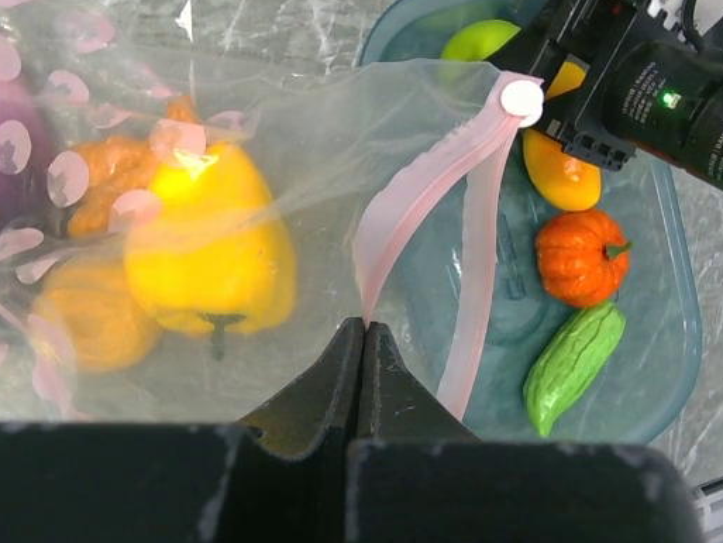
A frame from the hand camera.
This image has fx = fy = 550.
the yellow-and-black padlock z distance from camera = not found
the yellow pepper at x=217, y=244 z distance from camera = 0.283 m
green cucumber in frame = yep
